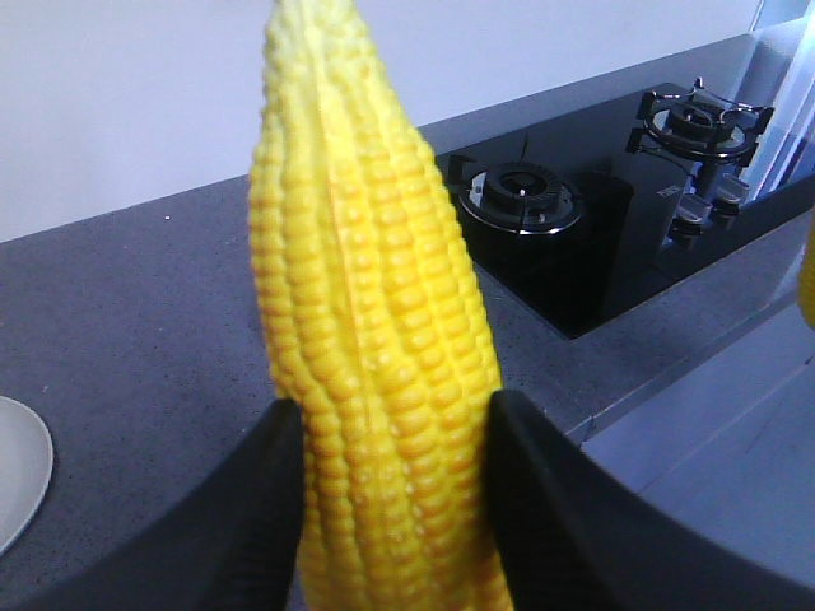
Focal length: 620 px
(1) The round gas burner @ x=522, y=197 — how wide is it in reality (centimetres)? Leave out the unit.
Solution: 15.6
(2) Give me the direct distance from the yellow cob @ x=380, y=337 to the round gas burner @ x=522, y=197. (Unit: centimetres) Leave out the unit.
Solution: 74.2
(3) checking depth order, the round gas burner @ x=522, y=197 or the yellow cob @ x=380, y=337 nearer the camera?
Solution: yellow cob
